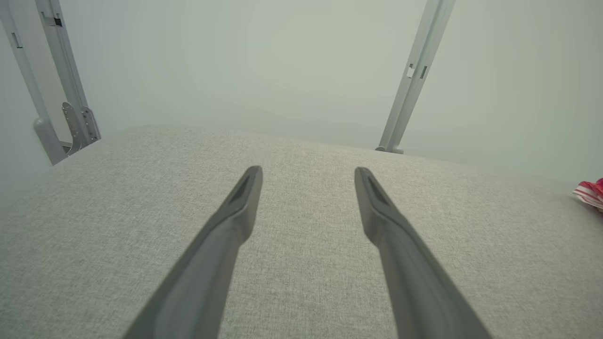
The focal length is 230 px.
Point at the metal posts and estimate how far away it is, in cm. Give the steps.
Position in the image: (410, 94)
Edge pixels: (403, 71), (426, 78)
Size in the image = sqrt((426 - 403)^2 + (78 - 71)^2) = 24 px
Actual size: about 7.1 cm
Distance from the camera = focal length * actual size / size in the image = 230 * 7.1 / 24 = 68.0 cm
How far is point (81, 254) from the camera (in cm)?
19.0
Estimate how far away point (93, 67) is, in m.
0.657
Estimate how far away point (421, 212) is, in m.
0.287
